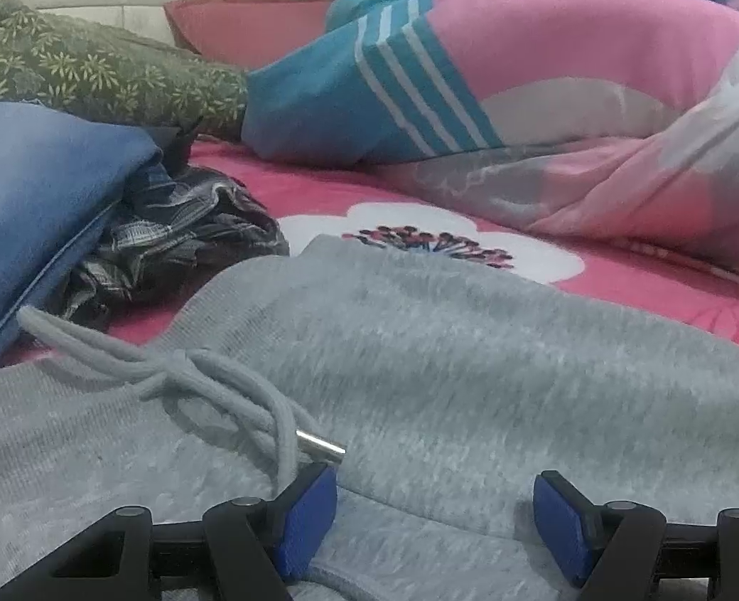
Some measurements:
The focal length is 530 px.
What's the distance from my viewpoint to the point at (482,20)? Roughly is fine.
40 centimetres
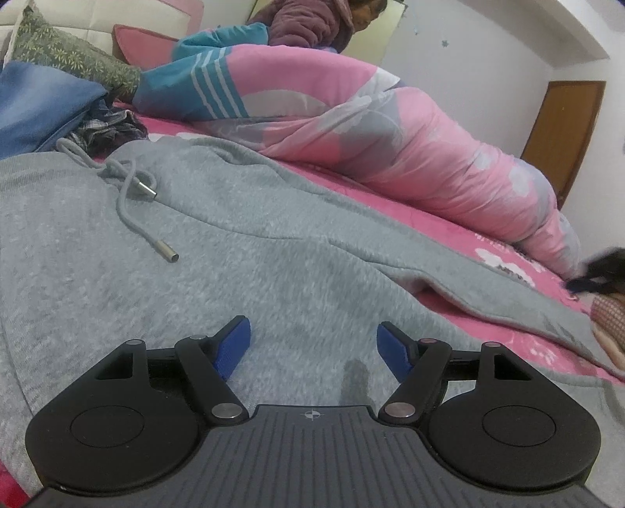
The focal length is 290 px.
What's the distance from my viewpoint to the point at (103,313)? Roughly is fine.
11 centimetres
